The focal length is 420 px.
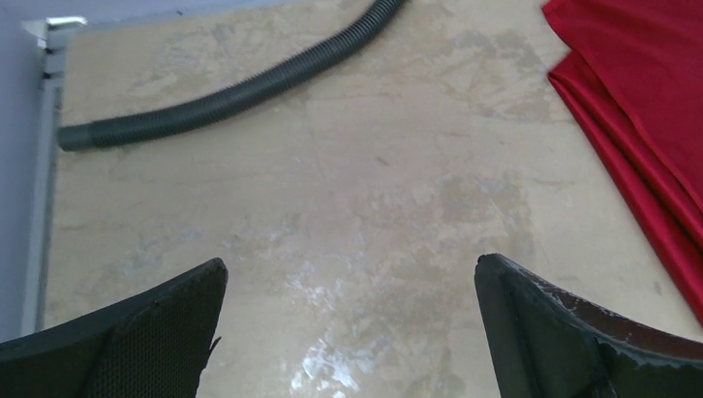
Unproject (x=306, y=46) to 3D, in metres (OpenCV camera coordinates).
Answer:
(-0.042, -0.145, 0.397)

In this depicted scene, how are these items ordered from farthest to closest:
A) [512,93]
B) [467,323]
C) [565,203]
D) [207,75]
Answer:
[207,75] > [512,93] > [565,203] > [467,323]

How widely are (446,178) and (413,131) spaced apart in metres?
0.05

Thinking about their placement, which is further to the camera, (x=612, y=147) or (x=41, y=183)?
(x=41, y=183)

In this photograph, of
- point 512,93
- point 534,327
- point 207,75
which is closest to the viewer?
point 534,327

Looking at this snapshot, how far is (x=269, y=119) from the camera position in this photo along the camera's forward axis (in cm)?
37.5

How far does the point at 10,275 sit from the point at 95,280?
0.241 ft

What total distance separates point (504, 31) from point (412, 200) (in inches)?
7.64

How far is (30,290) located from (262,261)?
0.618ft

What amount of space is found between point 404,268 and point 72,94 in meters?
0.34

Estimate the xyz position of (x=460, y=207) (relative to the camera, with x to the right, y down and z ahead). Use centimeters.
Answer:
(9.0, 0.7, 33.7)

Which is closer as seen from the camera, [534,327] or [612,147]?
[534,327]

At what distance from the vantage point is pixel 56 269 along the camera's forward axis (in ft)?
1.14

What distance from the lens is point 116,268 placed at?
0.34 metres

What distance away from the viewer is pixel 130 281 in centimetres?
33.9

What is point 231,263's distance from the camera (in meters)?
0.34

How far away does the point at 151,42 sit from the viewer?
0.41 m

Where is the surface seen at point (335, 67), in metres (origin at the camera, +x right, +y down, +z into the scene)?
(-0.014, -0.123, 0.387)

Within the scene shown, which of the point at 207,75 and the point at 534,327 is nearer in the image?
the point at 534,327

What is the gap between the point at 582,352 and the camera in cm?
7.7

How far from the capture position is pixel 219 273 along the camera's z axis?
0.461ft

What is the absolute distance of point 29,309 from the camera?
34.4 cm

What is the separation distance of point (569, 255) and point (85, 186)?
15.98 inches
